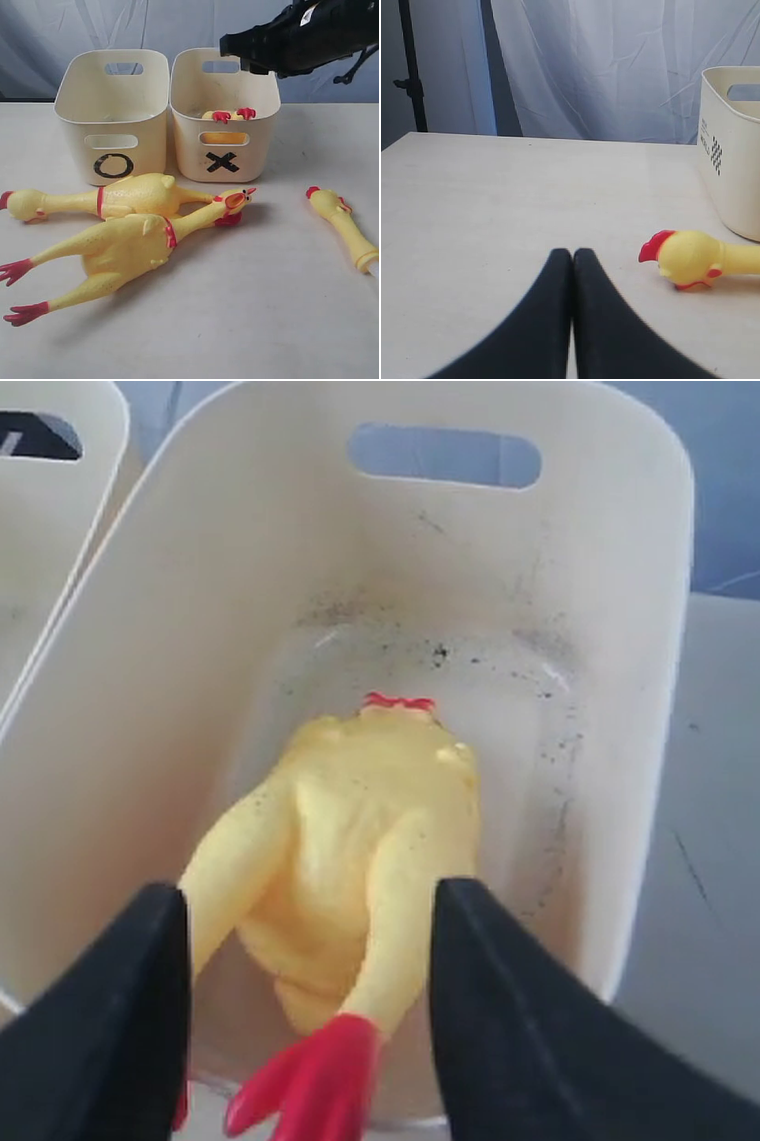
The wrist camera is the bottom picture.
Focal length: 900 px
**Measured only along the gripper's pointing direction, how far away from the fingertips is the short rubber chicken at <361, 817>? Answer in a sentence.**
The gripper's remaining advance to be level with the short rubber chicken at <361, 817> is 6 inches.

